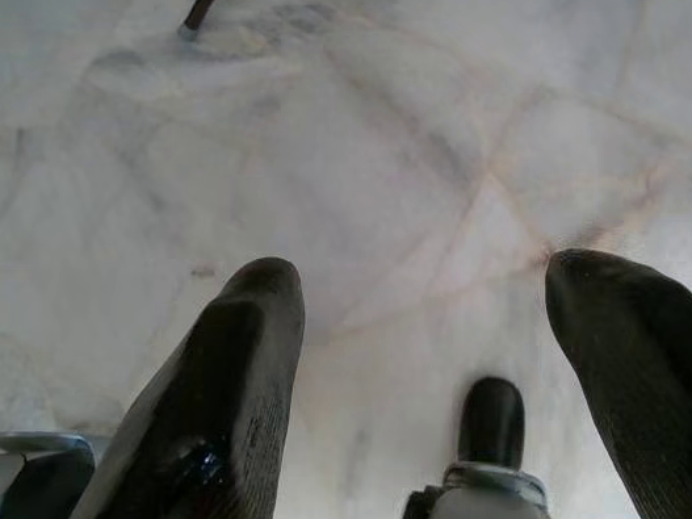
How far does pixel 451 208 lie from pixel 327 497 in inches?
15.37

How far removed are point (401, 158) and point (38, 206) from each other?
0.56 meters

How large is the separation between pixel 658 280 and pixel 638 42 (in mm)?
765

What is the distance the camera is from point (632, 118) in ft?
2.18

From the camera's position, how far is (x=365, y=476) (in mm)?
654

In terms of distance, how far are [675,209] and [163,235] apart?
0.68 meters

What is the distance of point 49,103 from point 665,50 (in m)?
0.93

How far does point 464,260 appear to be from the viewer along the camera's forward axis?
673mm

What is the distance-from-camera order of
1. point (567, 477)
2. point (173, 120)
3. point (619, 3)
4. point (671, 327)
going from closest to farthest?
1. point (671, 327)
2. point (567, 477)
3. point (619, 3)
4. point (173, 120)

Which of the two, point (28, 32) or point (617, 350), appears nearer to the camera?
point (617, 350)

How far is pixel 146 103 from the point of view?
2.721 ft

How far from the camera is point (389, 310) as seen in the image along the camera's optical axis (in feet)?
2.23

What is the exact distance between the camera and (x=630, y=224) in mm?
643

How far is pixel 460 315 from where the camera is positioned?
66.2 centimetres

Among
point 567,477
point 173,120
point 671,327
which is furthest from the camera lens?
point 173,120

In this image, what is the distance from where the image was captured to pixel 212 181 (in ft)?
2.52

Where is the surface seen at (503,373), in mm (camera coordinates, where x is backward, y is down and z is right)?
(-642, 139, 192)

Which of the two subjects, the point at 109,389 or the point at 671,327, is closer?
the point at 671,327

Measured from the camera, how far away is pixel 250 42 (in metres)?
0.81

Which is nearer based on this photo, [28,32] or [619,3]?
[619,3]

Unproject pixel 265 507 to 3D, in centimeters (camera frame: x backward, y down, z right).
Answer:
(-7.4, 3.4, -1.1)

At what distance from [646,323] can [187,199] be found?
0.76m

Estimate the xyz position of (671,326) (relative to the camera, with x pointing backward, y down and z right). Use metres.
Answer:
(-0.066, 0.009, 0.041)
